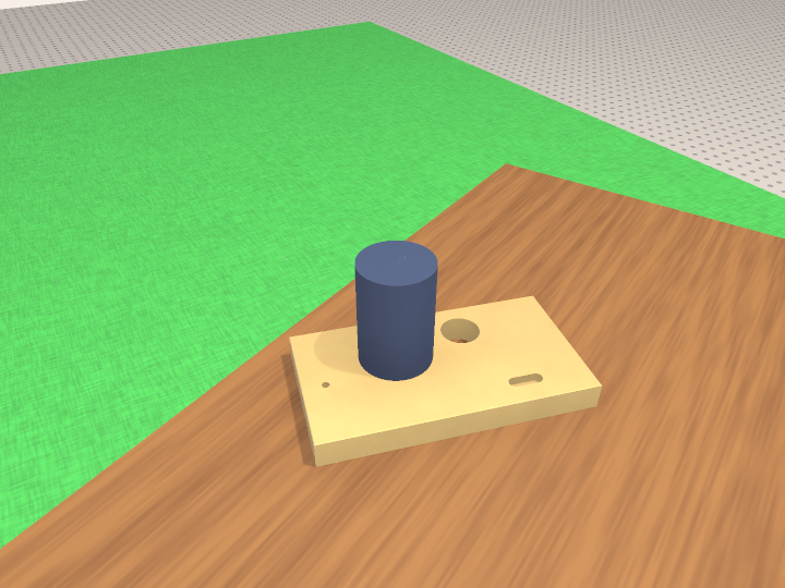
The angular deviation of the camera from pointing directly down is 54 deg.
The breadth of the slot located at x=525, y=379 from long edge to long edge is 0.7 cm.
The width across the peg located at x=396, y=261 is 4.4 cm.
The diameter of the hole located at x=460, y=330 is 2.4 cm.
